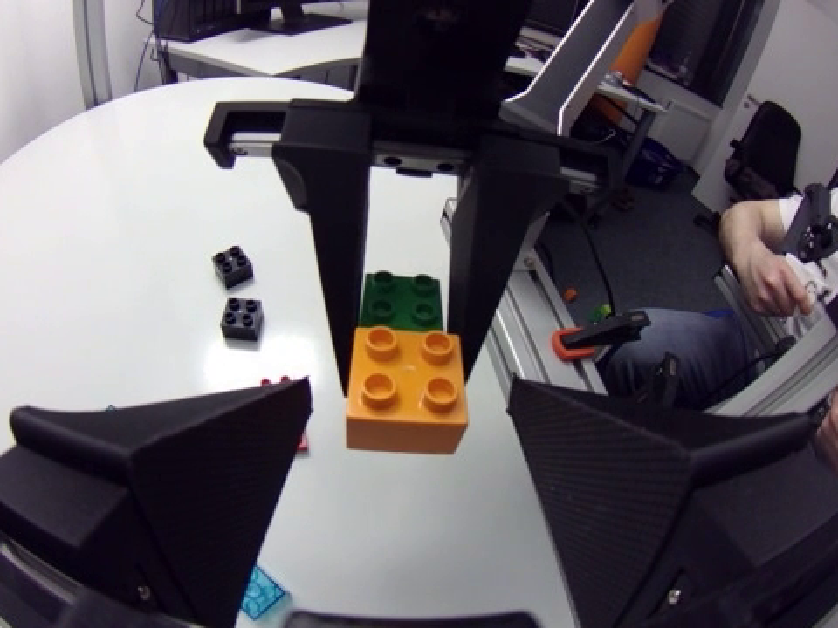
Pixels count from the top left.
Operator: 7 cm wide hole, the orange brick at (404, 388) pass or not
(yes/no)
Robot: Yes.
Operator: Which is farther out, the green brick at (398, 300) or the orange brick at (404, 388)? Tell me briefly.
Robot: The green brick, it's more distant.
